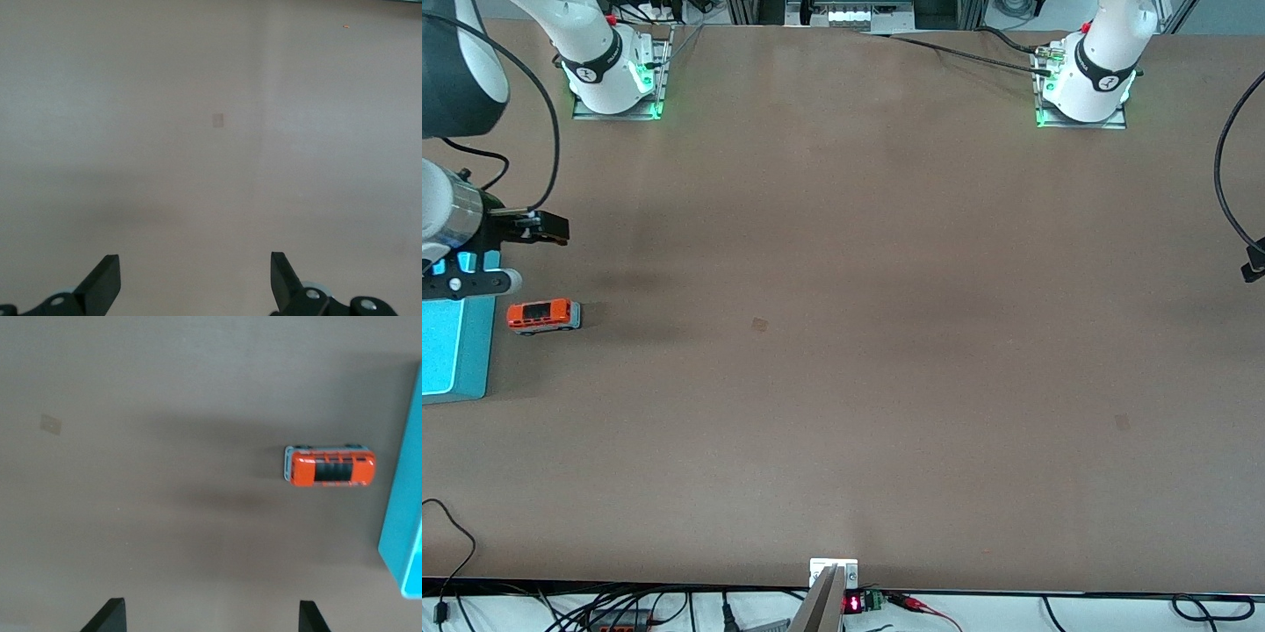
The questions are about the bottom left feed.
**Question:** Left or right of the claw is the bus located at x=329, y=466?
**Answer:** It's right for the bus located at x=329, y=466.

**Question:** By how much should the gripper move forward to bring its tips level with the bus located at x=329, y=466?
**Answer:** 9.1 in.

